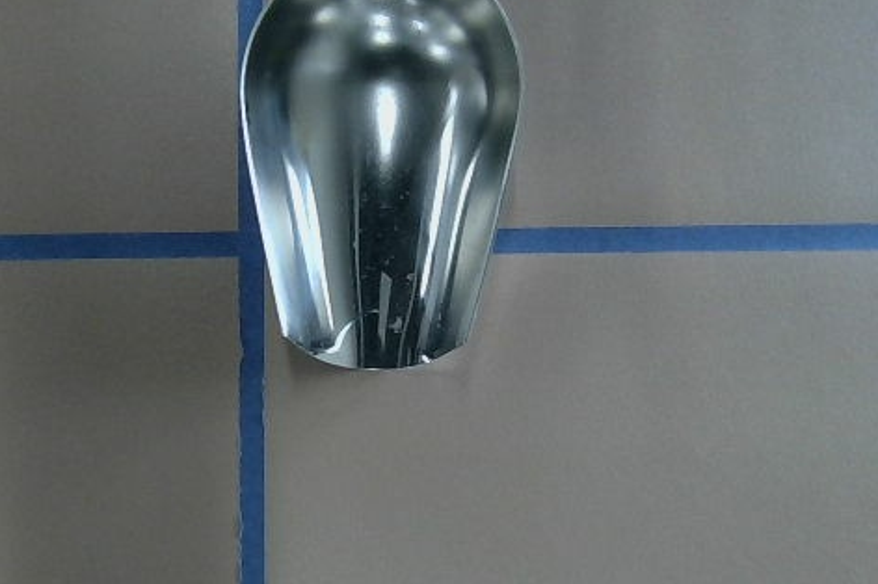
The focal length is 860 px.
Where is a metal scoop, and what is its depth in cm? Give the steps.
Location: (380, 160)
Edge pixels: (242, 135), (514, 135)
Size in pixels = 514 - 242 = 272 px
True size ~ 9.5 cm
Depth = focal length * true size / size in pixels = 860 * 9.5 / 272 = 30.0 cm
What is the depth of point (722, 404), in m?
0.335
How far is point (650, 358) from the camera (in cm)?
33.5
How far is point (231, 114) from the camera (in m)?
0.337
